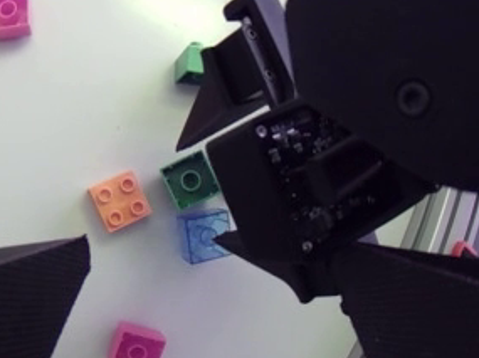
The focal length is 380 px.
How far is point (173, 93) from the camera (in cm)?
27.5
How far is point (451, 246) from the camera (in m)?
0.299
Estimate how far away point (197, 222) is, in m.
0.254
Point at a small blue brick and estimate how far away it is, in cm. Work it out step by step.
Pixel: (202, 224)
Endpoints: (203, 212), (207, 259)
Size in the image = sqrt((207 - 203)**2 + (259 - 212)**2) = 47 px
Physical size ~ 3.3 cm
Distance from the camera = focal length * physical size / size in the image = 380 * 3.3 / 47 = 26.7 cm
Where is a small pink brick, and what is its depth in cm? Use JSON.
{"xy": [140, 342], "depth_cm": 23.0}
